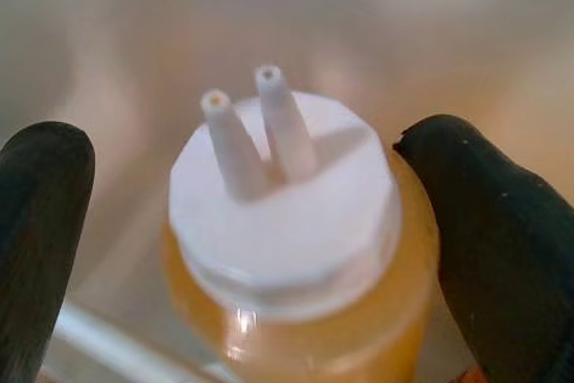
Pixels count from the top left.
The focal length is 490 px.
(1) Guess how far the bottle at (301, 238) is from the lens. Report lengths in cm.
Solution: roughly 6.5 cm
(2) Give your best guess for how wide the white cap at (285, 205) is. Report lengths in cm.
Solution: roughly 3.6 cm
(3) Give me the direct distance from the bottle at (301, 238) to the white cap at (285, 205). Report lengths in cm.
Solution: roughly 0.5 cm
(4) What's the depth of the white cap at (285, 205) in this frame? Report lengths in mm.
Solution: roughly 68 mm
